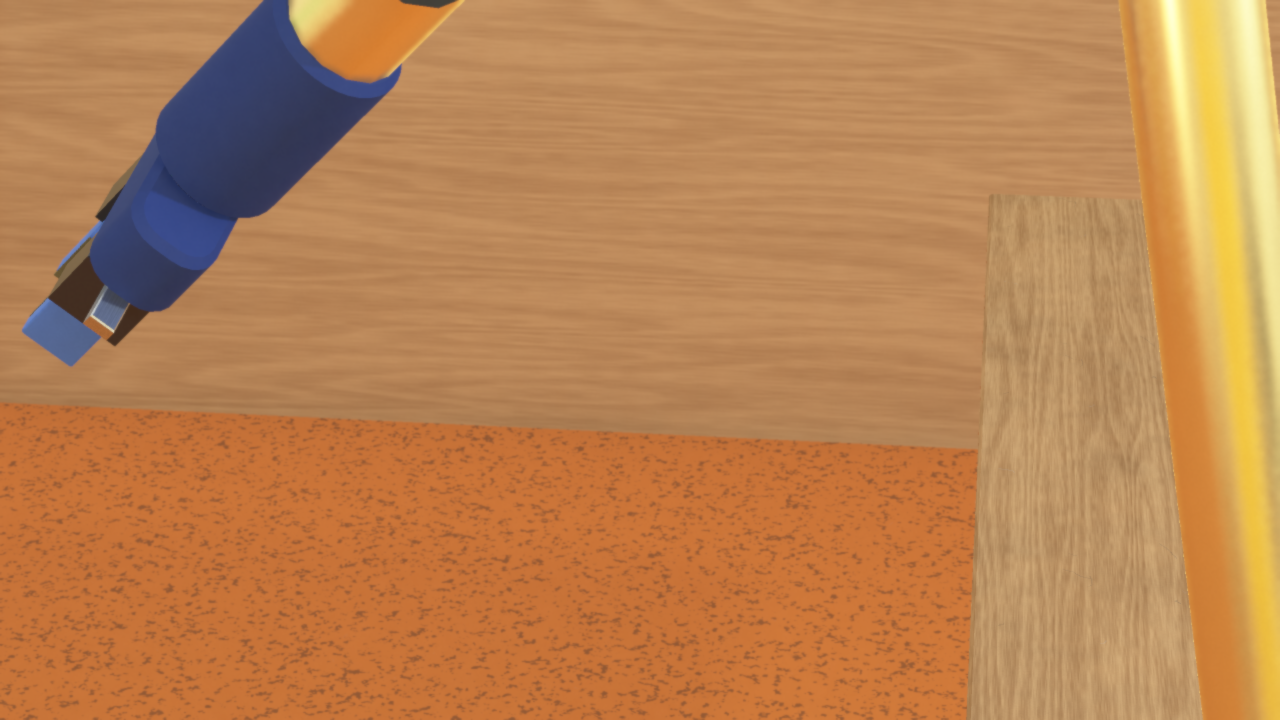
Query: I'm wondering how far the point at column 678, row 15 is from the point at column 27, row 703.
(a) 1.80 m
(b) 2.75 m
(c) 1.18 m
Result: (c)
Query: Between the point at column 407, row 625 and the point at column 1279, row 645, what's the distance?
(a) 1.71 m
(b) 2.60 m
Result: (b)
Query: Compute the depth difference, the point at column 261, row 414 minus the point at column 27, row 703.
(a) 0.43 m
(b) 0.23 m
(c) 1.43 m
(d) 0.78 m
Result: (d)
